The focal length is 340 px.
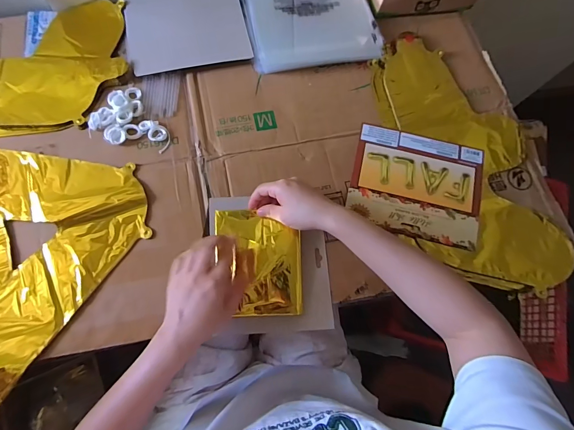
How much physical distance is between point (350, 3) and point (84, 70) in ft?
1.55

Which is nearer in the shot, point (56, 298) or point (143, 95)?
point (56, 298)

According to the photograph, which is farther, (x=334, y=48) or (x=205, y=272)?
(x=334, y=48)

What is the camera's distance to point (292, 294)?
0.47 meters

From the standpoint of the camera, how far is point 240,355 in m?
0.58

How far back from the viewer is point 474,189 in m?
0.55

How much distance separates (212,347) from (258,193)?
10.63 inches

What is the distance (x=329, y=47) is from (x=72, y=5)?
17.93 inches

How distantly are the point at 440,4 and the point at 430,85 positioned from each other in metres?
0.17

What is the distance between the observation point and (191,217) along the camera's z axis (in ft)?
1.58

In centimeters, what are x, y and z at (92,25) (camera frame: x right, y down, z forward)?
(-34.0, -32.9, 55.5)

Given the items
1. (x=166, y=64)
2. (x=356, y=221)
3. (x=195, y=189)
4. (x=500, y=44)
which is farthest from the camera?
(x=500, y=44)

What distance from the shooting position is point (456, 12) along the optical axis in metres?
0.64

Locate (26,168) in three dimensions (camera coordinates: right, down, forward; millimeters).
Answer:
(-391, -70, 467)

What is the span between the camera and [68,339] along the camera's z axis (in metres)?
0.42

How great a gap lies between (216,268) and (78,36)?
49.1 cm

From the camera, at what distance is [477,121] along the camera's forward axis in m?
0.58

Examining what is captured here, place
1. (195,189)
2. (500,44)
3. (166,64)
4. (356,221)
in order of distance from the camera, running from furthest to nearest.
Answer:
(500,44) → (166,64) → (195,189) → (356,221)

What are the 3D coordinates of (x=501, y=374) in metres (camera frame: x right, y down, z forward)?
(0.195, 0.147, 0.334)

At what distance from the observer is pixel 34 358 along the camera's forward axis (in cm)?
40.2

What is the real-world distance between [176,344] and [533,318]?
2.900 feet

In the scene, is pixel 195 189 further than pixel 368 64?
No

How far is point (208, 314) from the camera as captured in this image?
38.8cm
